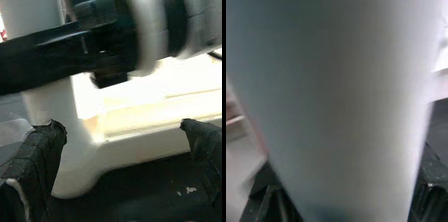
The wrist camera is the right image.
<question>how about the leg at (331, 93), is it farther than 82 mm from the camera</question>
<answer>no</answer>
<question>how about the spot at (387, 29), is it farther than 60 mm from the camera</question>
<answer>no</answer>
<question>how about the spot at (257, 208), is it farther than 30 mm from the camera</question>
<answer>yes</answer>
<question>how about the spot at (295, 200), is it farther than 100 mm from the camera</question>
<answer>no</answer>
